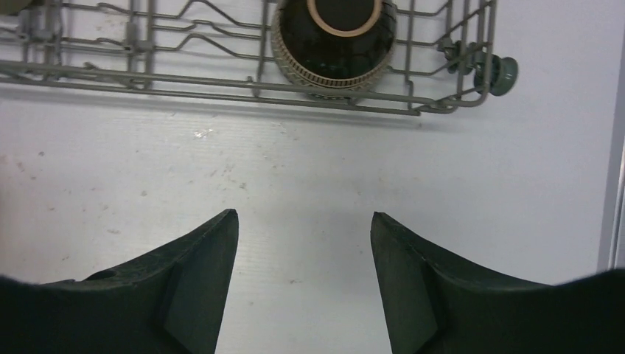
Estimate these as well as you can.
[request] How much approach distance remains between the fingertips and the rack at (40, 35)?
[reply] 19.0 centimetres
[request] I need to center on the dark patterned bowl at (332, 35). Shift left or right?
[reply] right
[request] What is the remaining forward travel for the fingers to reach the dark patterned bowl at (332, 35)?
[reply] 14.8 centimetres
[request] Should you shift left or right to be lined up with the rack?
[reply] left
